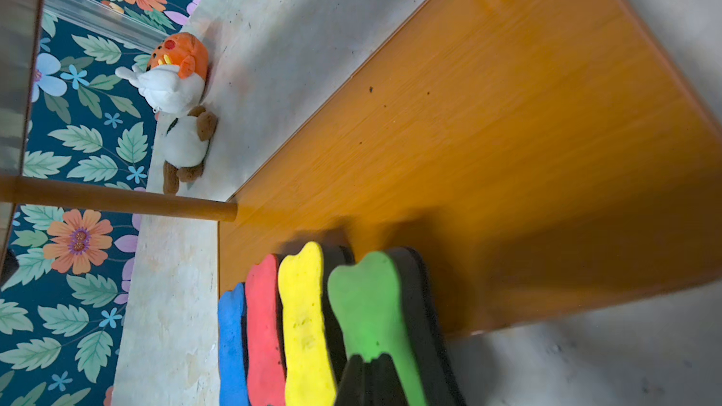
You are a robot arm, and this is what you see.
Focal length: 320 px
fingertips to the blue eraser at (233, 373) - 13.0 cm
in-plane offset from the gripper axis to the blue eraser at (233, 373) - left: 7.6 cm, down: 8.7 cm
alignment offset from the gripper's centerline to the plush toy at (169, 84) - left: 22.4 cm, up: 2.2 cm
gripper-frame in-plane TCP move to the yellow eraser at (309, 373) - left: 2.3 cm, down: 4.1 cm
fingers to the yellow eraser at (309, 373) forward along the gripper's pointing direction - 2.8 cm
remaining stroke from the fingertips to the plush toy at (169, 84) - 31.7 cm
